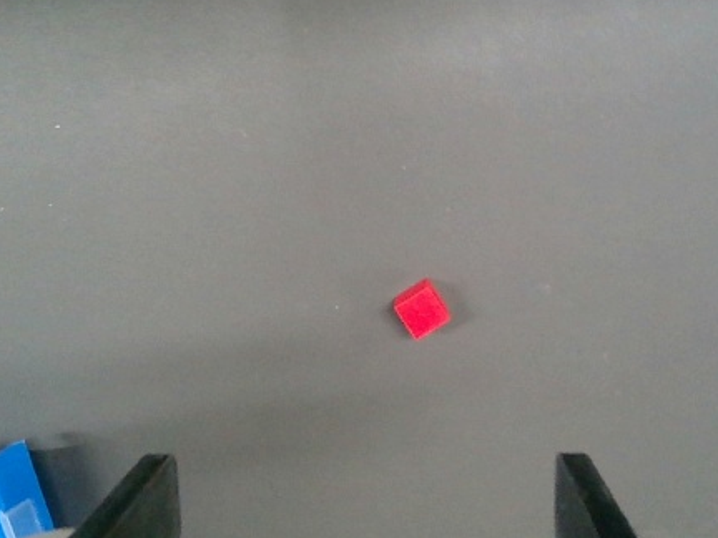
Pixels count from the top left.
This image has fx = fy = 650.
Q: Tell me: pixel (x=399, y=5) or pixel (x=271, y=449), which is nearer the camera?
A. pixel (x=399, y=5)
B. pixel (x=271, y=449)
A: A
Q: Estimate the distance from the camera to pixel (x=17, y=176).
A. 1205 millimetres
B. 279 millimetres
C. 579 millimetres
D. 134 millimetres
A: C
Q: Distance of pixel (x=62, y=151) relative to pixel (x=293, y=492)?
A. 744 millimetres
B. 190 millimetres
C. 376 millimetres
A: C
Q: How far is it from pixel (x=399, y=5) over to pixel (x=271, y=449)?
A. 1746 millimetres
B. 416 millimetres
C. 853 millimetres
D. 3574 millimetres
A: B
Q: Report the point-to-point distance between pixel (x=17, y=176) and pixel (x=334, y=336).
A. 314 millimetres
B. 180 millimetres
A: A
Q: Pixel (x=62, y=151) — depth?
A. 306 millimetres
B. 1069 millimetres
C. 573 millimetres
D. 1998 millimetres
A: C
Q: Could you check if pixel (x=293, y=492) is closer to the camera than 1000 millimetres?
A. No
B. Yes
A: B
Q: What depth would a depth sensor at the camera report for pixel (x=334, y=336)?
A. 877 millimetres
B. 1302 millimetres
C. 591 millimetres
D. 1933 millimetres
A: C
